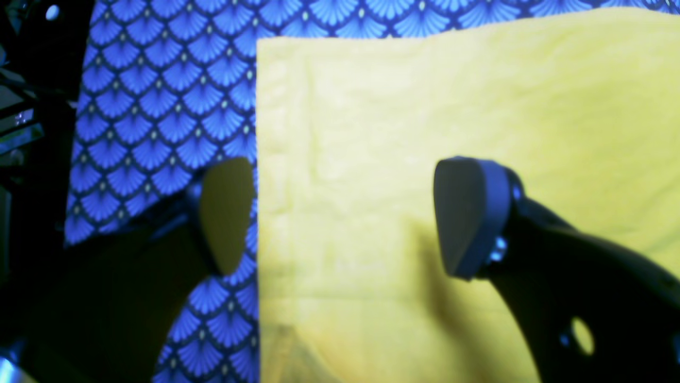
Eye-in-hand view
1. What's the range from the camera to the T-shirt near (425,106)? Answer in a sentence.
The camera is separated from the T-shirt near (425,106) by 174 mm.
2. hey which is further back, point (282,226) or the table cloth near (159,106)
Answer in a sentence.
Of point (282,226) and the table cloth near (159,106), the more distant from the viewpoint is the table cloth near (159,106).
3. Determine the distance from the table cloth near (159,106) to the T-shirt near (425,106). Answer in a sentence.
A straight line from the table cloth near (159,106) to the T-shirt near (425,106) would be 194 mm long.
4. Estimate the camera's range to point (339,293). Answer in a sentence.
The distance between the camera and point (339,293) comes out to 176 mm.
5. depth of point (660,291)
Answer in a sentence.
Looking through the camera, point (660,291) is about 43 mm away.
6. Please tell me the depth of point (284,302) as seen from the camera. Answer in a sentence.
From the lens, point (284,302) is about 183 mm away.
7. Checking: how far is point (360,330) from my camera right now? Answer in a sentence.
The distance between the lens and point (360,330) is 171 mm.
